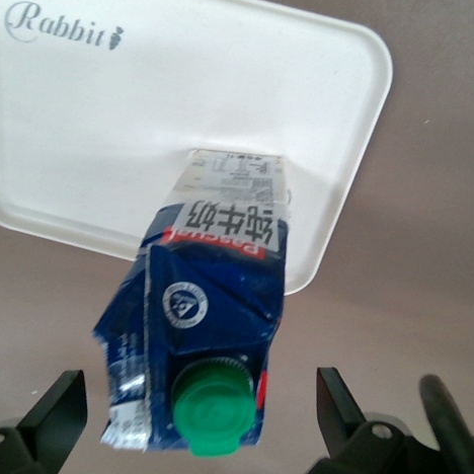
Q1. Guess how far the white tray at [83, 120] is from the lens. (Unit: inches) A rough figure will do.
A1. 12 inches

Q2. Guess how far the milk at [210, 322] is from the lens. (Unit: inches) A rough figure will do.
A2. 6 inches

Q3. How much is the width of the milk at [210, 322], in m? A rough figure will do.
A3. 0.06 metres

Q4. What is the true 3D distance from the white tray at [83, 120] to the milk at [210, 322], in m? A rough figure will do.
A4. 0.22 metres

